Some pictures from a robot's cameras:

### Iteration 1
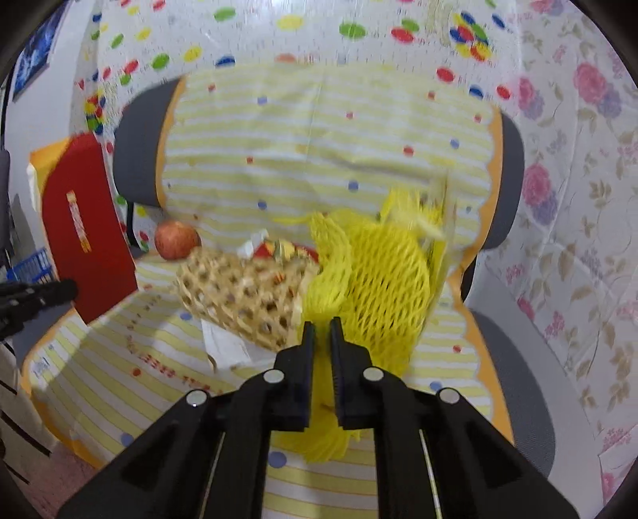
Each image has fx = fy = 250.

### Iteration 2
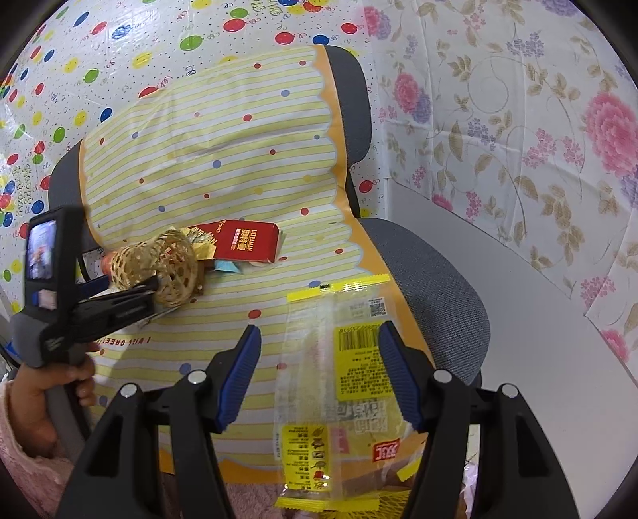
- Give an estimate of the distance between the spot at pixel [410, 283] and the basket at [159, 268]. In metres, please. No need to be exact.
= 0.28

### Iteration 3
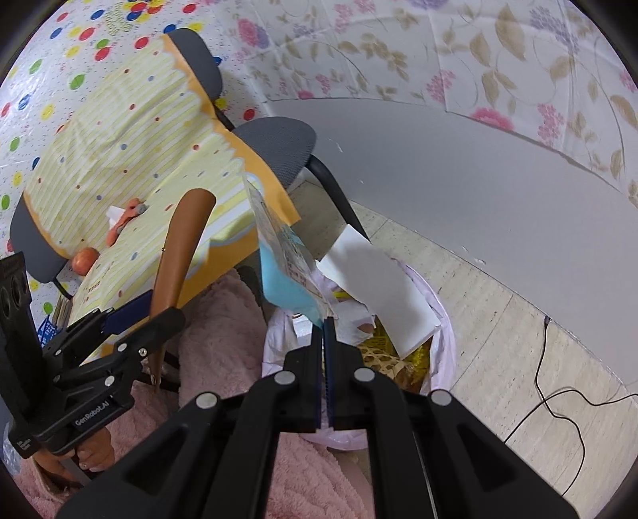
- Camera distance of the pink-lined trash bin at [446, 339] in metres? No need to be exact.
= 0.27
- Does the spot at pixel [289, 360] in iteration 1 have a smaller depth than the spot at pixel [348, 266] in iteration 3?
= Yes
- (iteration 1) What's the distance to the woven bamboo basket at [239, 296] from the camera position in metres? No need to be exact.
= 0.19
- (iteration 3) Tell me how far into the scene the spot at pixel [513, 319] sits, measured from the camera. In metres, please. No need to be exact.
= 0.46
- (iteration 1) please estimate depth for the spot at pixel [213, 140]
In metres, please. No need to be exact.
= 0.32
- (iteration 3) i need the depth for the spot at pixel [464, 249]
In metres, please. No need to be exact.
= 0.56
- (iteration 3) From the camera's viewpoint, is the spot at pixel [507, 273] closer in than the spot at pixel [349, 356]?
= No
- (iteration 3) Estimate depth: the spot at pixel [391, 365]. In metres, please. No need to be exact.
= 0.28
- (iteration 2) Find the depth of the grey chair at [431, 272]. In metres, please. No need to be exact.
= 0.26
